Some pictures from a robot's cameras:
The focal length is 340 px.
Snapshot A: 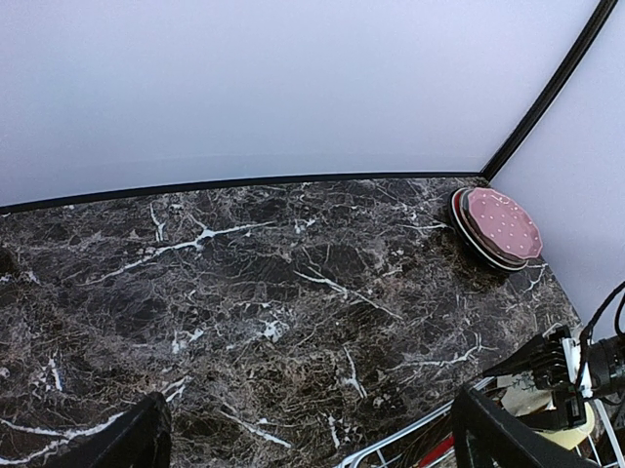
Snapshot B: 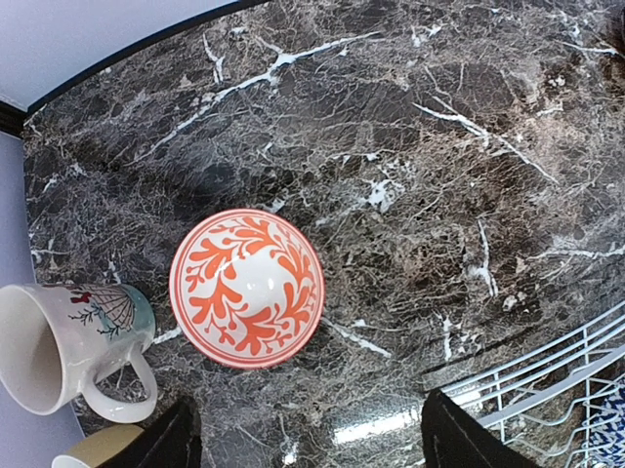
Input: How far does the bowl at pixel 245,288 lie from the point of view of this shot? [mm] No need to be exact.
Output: 274
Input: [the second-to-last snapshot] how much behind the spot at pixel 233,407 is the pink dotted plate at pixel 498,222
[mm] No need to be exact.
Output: 285
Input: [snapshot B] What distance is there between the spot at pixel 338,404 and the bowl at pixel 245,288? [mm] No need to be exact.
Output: 135
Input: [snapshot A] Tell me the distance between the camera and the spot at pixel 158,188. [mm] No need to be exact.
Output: 477
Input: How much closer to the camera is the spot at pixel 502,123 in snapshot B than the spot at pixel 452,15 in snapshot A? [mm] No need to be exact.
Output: 147
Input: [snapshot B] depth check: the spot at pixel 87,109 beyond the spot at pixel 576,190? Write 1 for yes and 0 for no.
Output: 1
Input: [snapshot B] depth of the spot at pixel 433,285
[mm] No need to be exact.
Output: 275
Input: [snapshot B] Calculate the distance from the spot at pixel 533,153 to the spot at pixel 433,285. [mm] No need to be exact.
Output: 170
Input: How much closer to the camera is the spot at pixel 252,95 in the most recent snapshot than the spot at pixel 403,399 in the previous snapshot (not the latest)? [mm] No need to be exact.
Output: 84
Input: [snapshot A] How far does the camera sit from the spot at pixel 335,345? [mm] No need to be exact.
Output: 406
